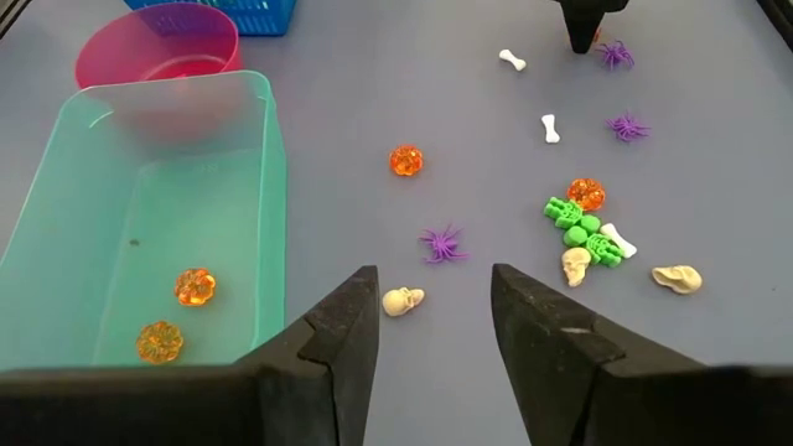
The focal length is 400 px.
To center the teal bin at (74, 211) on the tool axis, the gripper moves 20.2 cm left and 2.2 cm down.
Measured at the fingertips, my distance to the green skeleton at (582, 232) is 18.0 cm.
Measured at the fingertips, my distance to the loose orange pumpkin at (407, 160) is 19.2 cm.
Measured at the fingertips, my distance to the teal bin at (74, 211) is 24.0 cm.
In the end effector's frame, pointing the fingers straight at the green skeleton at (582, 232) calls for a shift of 10.7 cm right and 3.9 cm down.
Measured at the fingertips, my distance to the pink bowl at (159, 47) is 36.0 cm.
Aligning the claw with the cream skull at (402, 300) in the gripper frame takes 0.7 cm left and 6.9 cm down.
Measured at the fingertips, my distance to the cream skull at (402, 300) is 12.8 cm.
